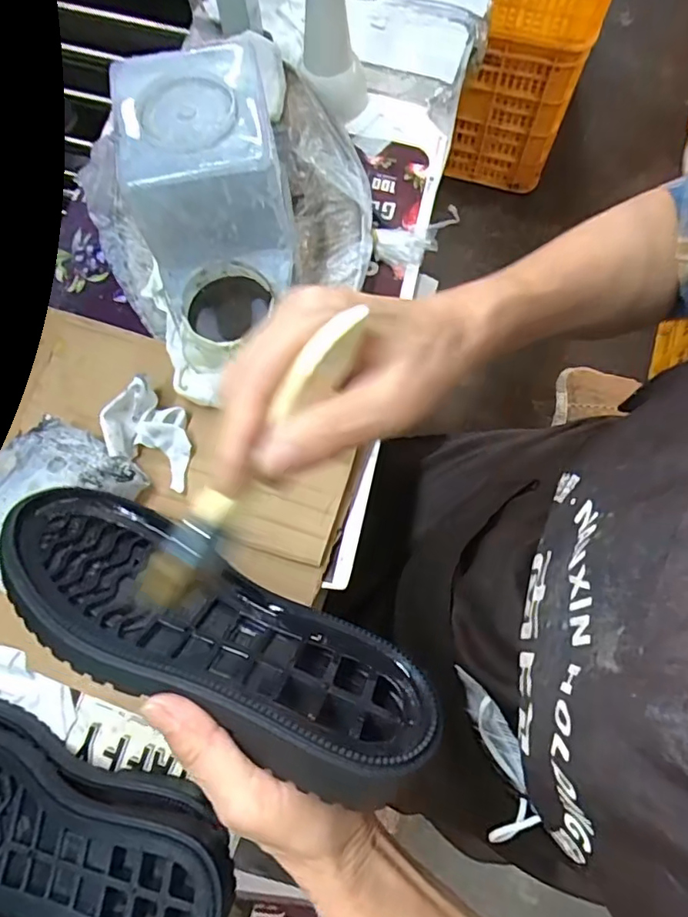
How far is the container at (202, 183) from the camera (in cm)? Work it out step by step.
Edges: (115, 62), (181, 320)
Real span ≈ 19.0 cm
Span in pixels = √((181 − 115)² + (320 − 62)²) = 266 px
Focal length ≈ 540 px
Depth = focal length × real span / span in pixels = 540 × 19.0 / 266 = 38.6 cm
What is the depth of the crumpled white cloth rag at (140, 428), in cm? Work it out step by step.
Edges: (101, 409), (191, 459)
Real span ≈ 7.2 cm
Span in pixels = √((191 − 101)² + (459 − 409)²) = 103 px
Depth = focal length × real span / span in pixels = 540 × 7.2 / 103 = 37.7 cm
